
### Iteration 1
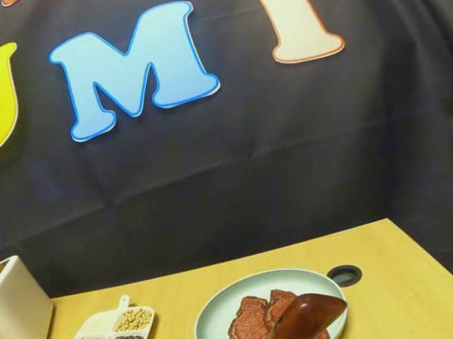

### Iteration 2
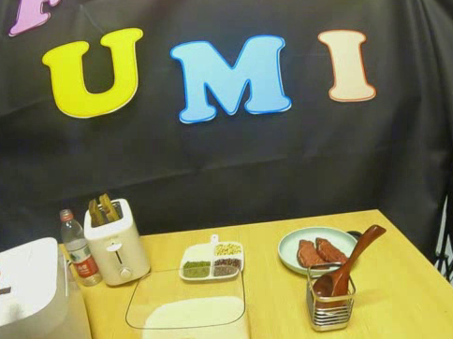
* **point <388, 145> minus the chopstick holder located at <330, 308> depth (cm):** 48.2
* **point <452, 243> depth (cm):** 79.5
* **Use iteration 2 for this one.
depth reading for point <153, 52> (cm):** 83.3
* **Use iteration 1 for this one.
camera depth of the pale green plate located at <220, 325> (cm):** 34.2
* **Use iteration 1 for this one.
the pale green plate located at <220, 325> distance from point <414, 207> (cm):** 49.0
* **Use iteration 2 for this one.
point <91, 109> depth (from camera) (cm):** 83.6
